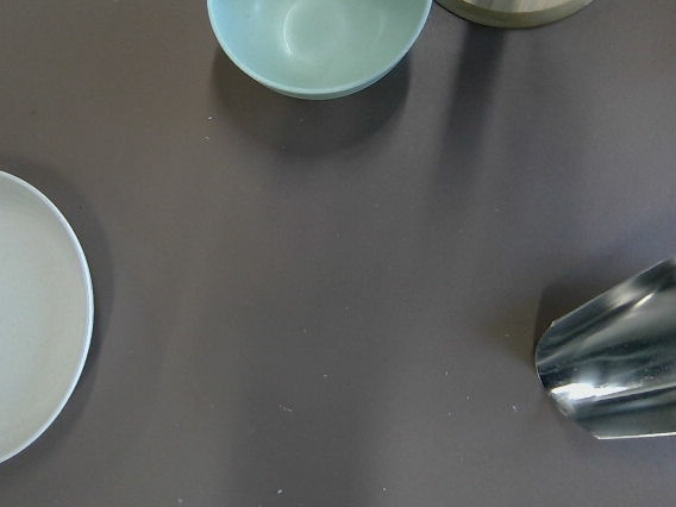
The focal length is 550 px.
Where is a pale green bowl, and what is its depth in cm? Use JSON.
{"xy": [314, 13], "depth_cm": 37.5}
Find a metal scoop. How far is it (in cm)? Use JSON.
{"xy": [606, 357], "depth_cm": 30.8}
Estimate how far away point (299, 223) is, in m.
0.365
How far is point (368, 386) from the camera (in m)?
0.345
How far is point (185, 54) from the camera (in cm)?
39.2
